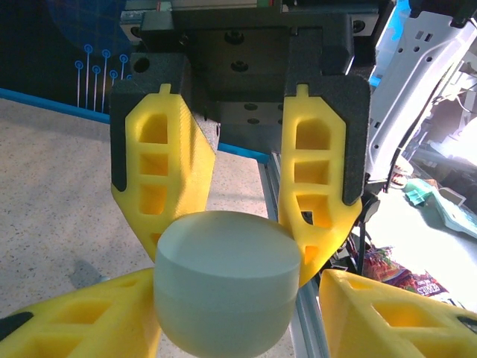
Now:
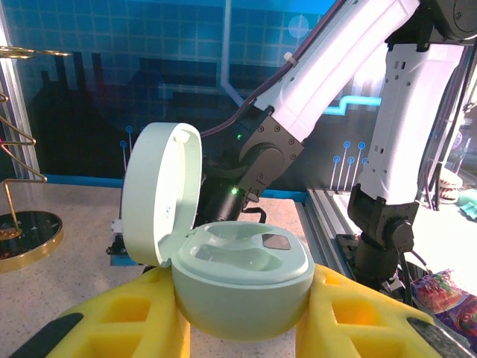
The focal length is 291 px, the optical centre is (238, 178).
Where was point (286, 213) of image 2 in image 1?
[248, 172]
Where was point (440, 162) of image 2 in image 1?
[400, 148]
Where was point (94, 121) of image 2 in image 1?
[44, 29]
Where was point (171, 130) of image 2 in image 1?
moved
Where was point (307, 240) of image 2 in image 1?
[265, 200]
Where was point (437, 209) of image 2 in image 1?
[386, 191]
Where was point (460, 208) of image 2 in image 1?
[406, 194]
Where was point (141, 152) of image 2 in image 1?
moved
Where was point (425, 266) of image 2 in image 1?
[369, 241]
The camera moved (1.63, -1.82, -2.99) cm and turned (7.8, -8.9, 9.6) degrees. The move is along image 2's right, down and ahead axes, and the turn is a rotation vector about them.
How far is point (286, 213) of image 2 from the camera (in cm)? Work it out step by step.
Match in image 1: (248, 172)
Lens distortion: small
Corrected for the turn = (248, 172) rotated by (-7.8, 8.9, -9.6) degrees = (296, 206)
Shift in x = 296 - 286 = 10 px
Pixels from centre = 296 - 238 = 58 px
Depth = (focal length * move right - pixels from centre * move ahead) / shift = (291 * 1.63 - 58 * (-2.99)) / 10 = (474.33 - (-173.42)) / 10 = 647.75 / 10 = 64.8 cm
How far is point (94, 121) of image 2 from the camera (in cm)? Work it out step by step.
Match in image 1: (44, 29)
Lens distortion: small
Corrected for the turn = (44, 29) rotated by (-7.8, 8.9, -9.6) degrees = (95, 112)
Shift in y = 112 - 121 = -9 px, too small to triangulate
Depth ~ 70.8 cm
